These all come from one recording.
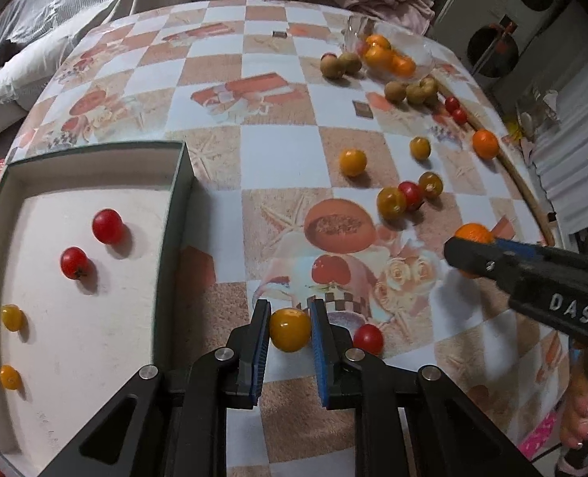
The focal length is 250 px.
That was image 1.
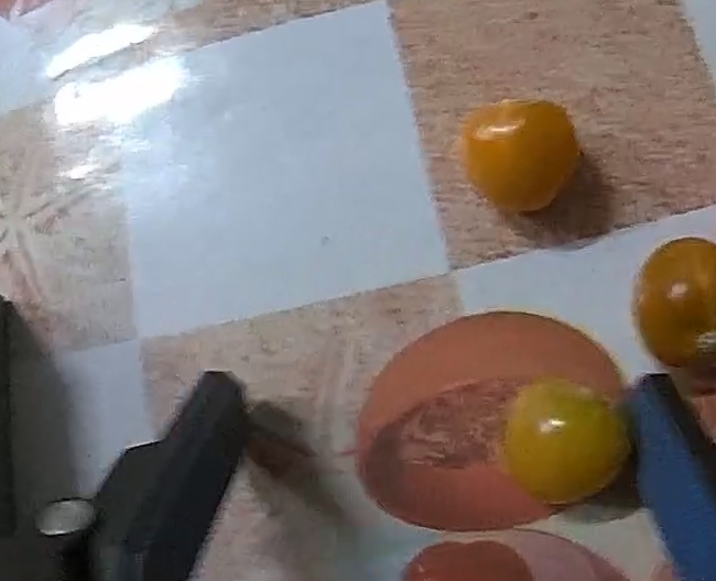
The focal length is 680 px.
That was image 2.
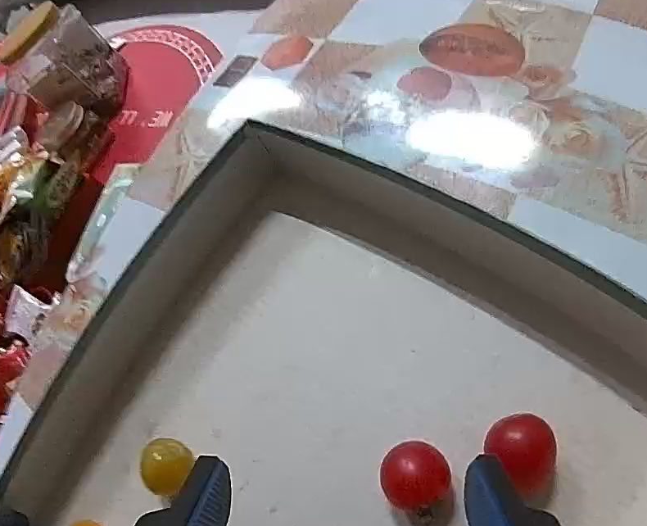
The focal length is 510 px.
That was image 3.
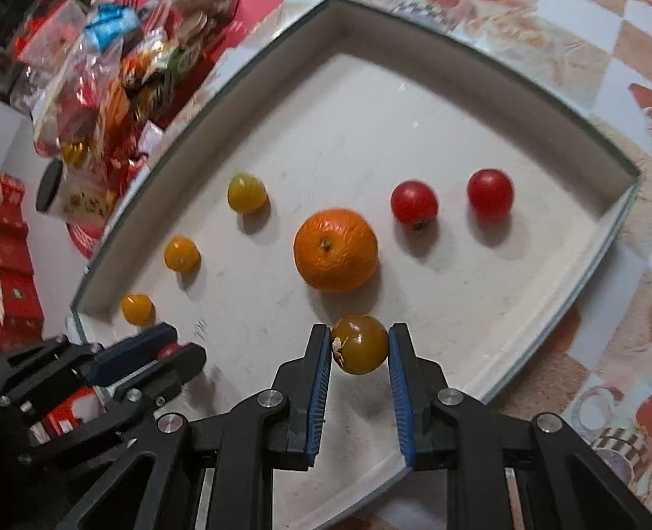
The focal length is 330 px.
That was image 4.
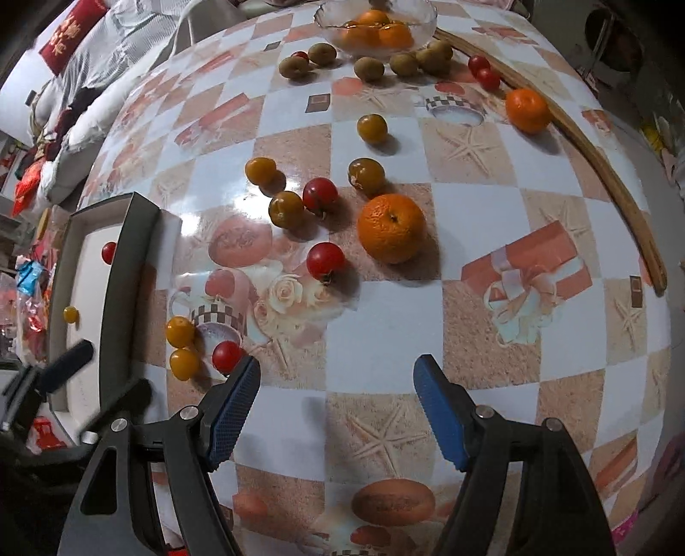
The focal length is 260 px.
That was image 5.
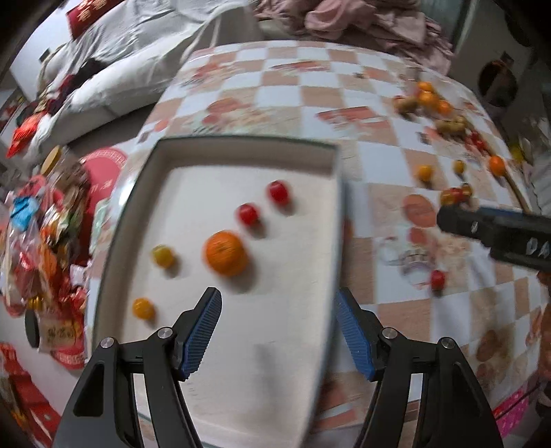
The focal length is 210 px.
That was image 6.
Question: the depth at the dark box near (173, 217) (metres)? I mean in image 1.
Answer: 0.127 metres

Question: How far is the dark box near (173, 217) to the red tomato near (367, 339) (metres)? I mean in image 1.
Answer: 0.132 metres

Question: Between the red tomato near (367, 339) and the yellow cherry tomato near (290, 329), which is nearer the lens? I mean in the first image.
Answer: the yellow cherry tomato

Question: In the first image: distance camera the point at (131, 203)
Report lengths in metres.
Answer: 0.149 metres

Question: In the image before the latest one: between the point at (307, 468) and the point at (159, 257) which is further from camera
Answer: the point at (159, 257)

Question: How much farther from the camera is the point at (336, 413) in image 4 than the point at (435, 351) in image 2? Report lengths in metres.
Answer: 0.022 metres

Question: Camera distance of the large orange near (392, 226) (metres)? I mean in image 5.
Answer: 0.122 metres

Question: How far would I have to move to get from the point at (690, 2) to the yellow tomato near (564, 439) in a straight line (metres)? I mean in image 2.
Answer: 0.101 metres

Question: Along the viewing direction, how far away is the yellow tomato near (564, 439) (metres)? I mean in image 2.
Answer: 0.105 metres

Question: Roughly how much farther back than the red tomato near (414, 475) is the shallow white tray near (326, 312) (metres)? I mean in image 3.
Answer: 0.056 metres

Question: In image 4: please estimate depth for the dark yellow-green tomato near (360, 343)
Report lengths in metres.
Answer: 0.115 metres

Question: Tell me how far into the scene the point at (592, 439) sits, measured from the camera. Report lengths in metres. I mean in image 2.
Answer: 0.104 metres

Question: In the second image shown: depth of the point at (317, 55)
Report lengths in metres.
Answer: 0.142 metres

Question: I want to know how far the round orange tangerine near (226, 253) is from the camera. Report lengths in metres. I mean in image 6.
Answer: 0.157 metres

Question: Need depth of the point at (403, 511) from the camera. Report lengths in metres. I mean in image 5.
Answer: 0.120 metres

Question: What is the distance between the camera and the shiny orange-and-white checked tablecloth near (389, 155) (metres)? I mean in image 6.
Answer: 0.226 metres

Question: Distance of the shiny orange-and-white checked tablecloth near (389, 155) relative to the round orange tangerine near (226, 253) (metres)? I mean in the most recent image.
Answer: 0.222 metres

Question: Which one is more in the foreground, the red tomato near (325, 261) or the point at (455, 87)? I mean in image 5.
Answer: the red tomato near (325, 261)

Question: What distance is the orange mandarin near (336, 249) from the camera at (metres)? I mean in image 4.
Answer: 0.131 metres

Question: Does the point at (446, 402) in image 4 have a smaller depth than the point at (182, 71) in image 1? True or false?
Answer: true

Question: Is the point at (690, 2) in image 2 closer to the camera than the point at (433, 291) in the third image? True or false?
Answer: true

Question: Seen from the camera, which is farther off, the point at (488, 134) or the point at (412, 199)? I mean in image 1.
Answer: the point at (488, 134)

